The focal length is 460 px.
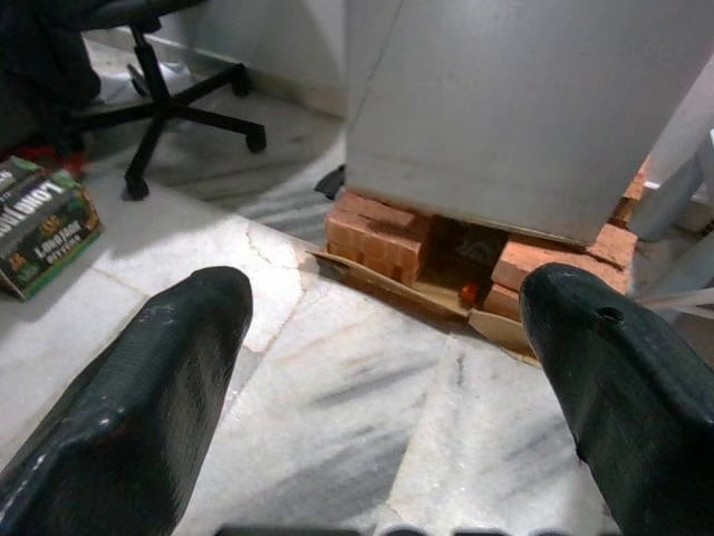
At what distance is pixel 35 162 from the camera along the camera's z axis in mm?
1213

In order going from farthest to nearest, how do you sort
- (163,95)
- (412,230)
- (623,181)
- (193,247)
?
1. (163,95)
2. (193,247)
3. (412,230)
4. (623,181)

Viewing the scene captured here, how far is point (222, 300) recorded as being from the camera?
0.085 meters

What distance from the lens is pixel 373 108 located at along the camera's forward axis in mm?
813

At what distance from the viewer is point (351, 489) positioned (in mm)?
742

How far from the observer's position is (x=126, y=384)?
0.191ft

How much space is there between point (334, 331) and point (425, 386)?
213mm

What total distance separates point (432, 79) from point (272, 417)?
63.6 centimetres

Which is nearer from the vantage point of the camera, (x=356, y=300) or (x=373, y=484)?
(x=373, y=484)

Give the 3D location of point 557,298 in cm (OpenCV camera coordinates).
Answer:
(3.8, 0.6, 8.6)

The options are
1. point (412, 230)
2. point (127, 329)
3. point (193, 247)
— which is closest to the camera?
point (127, 329)

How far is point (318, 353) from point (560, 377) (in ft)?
2.715

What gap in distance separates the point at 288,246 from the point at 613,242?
674mm

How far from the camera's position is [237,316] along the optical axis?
3.64 inches

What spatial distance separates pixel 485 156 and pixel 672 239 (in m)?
0.632

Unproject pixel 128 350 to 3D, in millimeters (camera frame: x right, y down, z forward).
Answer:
(-32, 12, 64)

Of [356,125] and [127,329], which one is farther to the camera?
[356,125]

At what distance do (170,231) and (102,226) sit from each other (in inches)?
6.43

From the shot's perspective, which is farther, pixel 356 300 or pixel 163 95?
pixel 163 95

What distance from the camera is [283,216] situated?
1.128m

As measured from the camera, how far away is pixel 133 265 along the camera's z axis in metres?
1.031

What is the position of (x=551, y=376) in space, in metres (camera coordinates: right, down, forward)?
(0.039, 0.022, 0.090)

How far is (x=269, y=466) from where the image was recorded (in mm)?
762
